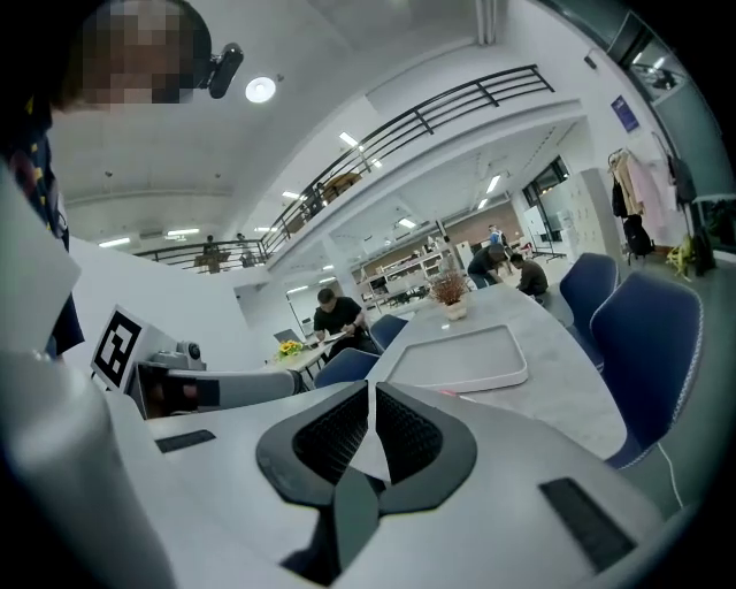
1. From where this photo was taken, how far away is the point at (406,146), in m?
2.345 m
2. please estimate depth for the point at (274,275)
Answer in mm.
4571 mm
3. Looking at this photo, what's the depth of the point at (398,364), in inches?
23.0 in
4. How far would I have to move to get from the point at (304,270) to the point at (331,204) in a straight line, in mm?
2571 mm
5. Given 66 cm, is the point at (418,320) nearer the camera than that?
Nope
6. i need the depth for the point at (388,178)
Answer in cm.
248.8 cm
